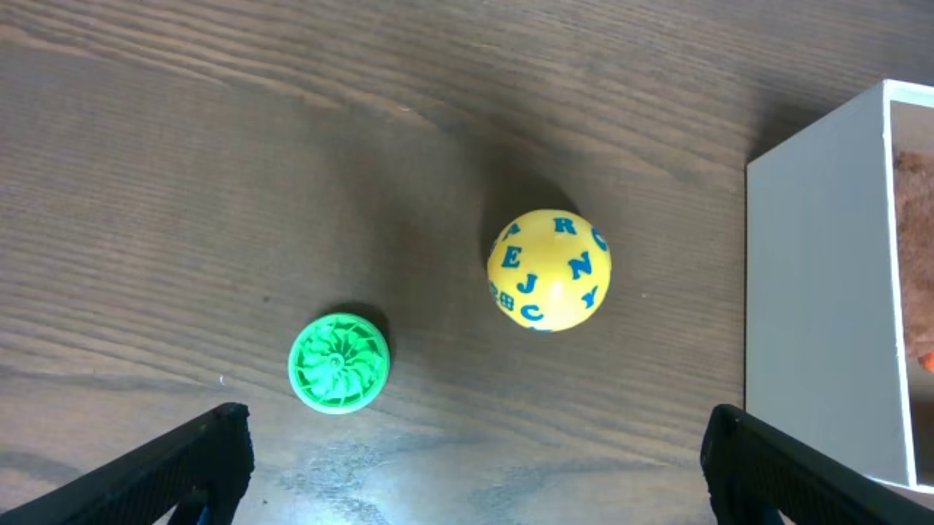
(1) How far do I shift left or right to line up with the brown plush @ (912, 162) in cm? A rough figure will do.
Solution: 23 right
(2) How far do the fingertips need to slide left or right to match up with the green disc in cm? A rough figure will do.
Solution: 7 left
(3) Which way is the yellow ball from the gripper, left or right?
Solution: right
(4) Question for the scene: gripper goes 8cm ahead in its facing direction — is the brown plush still beyond it?
Solution: Yes.
(5) How far away along the pointing direction is the green disc from the gripper fingertips in cm? A rough figure will do. Number only.
Solution: 13
(6) After a 20cm push forward along its pointing axis, is the end effector still shy of the yellow ball?
Solution: No.
